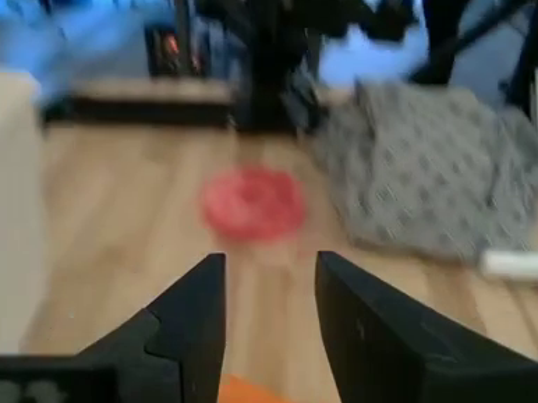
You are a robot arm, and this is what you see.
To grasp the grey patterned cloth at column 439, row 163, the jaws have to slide right.
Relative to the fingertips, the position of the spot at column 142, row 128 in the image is higher.
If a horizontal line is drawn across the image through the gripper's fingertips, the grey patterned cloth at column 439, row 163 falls above it.
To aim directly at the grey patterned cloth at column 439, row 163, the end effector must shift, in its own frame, down.
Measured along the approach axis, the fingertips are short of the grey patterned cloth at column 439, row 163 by 14.8 inches.
